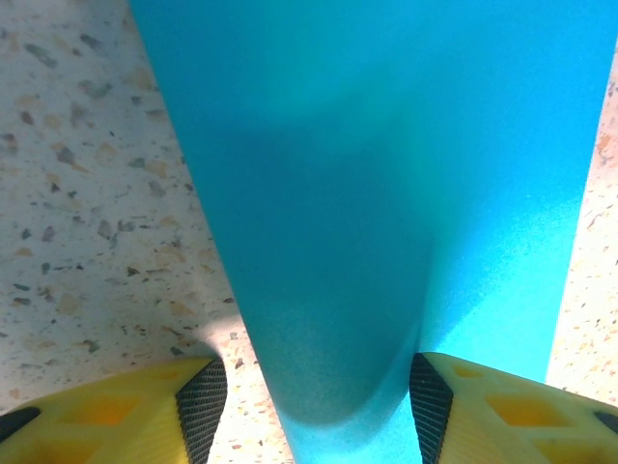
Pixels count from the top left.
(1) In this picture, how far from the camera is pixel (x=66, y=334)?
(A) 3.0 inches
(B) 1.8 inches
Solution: A
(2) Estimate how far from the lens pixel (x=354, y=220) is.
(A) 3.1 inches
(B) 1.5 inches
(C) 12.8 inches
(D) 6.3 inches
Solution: A
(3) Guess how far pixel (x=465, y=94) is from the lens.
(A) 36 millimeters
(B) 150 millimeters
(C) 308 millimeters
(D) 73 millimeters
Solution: D
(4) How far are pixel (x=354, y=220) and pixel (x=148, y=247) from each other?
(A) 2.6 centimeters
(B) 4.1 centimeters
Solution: B
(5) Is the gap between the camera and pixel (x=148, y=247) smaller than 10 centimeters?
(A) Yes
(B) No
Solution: A
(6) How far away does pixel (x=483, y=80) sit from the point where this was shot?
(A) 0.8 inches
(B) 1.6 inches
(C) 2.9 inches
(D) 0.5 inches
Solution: C
